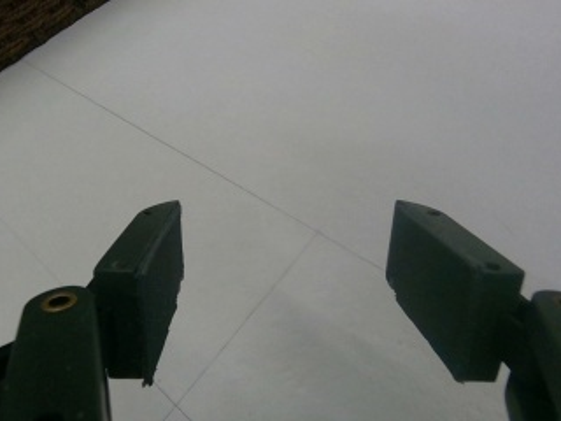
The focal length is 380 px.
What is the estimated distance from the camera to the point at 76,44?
29.1cm

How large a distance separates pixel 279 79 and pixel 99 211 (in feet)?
0.44

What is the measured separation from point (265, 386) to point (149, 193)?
11.4 centimetres

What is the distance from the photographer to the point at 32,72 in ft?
0.91

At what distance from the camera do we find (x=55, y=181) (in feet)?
0.69

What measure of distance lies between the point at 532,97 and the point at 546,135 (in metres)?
0.03

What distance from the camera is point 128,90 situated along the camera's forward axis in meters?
0.25

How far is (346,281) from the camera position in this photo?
0.16 meters

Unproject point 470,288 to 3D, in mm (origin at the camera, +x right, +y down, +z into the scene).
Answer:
(34, 14, 72)

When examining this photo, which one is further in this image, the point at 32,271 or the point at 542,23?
the point at 542,23

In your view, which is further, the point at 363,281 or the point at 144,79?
the point at 144,79

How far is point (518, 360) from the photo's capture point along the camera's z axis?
0.07m

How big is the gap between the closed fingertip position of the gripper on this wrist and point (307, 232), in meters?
0.06

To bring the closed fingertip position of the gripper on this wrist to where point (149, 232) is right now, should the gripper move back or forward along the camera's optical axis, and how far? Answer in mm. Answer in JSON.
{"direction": "back", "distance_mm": 30}

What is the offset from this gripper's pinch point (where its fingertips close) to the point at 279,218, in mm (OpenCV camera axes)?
(-1, -3, 69)

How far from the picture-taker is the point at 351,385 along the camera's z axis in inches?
5.46

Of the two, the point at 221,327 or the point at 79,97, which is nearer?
the point at 221,327

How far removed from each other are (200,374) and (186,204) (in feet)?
0.27

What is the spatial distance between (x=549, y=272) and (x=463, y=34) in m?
0.16

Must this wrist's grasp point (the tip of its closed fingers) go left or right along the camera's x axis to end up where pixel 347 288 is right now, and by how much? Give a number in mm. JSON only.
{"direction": "right", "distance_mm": 27}

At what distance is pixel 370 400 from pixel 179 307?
8.3cm

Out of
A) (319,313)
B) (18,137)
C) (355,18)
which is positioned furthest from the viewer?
(355,18)

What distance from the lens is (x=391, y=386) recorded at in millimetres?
137

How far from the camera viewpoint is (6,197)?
0.21 meters

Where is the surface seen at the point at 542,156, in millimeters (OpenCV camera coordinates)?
(122, -25, 186)

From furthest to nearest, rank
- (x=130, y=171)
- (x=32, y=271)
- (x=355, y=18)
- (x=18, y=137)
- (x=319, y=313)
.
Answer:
(x=355, y=18) > (x=18, y=137) > (x=130, y=171) > (x=32, y=271) > (x=319, y=313)

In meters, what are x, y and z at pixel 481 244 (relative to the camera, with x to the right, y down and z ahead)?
(0.040, 0.007, 0.079)
